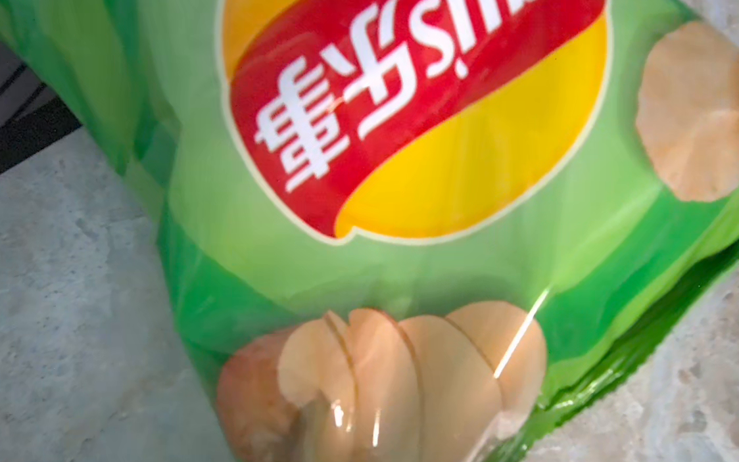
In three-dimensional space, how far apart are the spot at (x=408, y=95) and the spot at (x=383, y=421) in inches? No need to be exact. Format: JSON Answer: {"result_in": 2}
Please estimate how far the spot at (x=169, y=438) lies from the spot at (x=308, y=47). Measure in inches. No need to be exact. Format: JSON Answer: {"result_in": 5}
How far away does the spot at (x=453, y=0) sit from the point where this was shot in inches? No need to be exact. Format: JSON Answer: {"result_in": 4}
